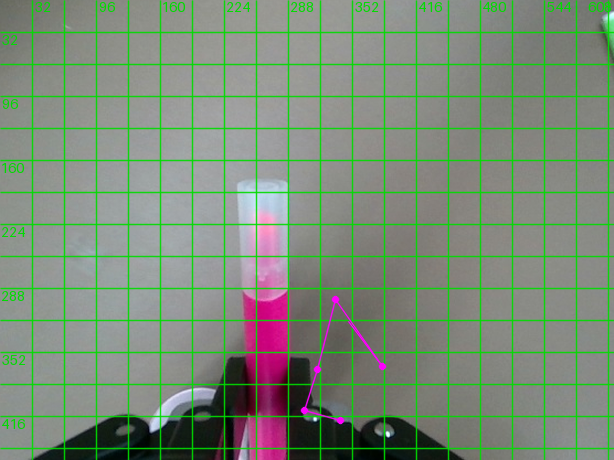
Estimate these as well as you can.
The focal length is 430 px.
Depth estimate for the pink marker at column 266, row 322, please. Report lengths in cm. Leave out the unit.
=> 13.9
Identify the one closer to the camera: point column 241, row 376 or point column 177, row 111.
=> point column 241, row 376
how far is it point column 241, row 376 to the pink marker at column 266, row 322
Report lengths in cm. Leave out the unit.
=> 2.5
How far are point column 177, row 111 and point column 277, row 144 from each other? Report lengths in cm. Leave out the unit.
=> 9.0
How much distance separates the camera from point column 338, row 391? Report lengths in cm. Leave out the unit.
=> 37.2
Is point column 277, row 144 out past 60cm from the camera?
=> no
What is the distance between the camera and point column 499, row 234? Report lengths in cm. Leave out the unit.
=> 40.2
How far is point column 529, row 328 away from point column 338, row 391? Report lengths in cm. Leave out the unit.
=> 18.8
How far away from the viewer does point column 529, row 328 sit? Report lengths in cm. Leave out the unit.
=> 40.2
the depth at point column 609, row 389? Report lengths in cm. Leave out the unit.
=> 41.2
